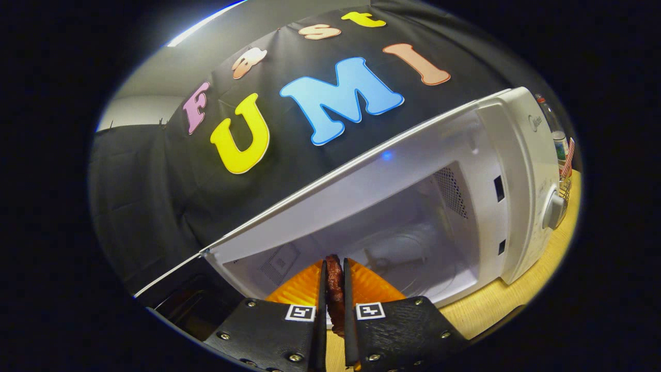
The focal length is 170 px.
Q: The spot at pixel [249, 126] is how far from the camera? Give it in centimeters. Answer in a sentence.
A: Seen from the camera, the spot at pixel [249, 126] lies at a depth of 54.4 cm.
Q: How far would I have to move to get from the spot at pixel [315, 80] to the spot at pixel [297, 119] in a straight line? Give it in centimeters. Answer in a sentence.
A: Measured in 3D, the distance from the spot at pixel [315, 80] to the spot at pixel [297, 119] is 18.8 cm.
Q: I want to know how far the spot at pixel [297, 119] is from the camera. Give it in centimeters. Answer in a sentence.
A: In camera coordinates, the spot at pixel [297, 119] has a depth of 50.8 cm.
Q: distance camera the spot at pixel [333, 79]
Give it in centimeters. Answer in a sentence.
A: The distance from the camera to the spot at pixel [333, 79] is 46.3 cm.
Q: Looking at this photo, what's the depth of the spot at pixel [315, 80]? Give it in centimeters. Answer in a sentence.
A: The distance between the lens and the spot at pixel [315, 80] is 47.4 cm.
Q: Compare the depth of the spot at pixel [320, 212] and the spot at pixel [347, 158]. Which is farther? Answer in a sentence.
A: Out of the spot at pixel [320, 212] and the spot at pixel [347, 158], the one further from the camera is the spot at pixel [347, 158].
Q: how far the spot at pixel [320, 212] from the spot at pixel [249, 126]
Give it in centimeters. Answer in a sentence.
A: The distance of the spot at pixel [320, 212] from the spot at pixel [249, 126] is about 62.1 cm.
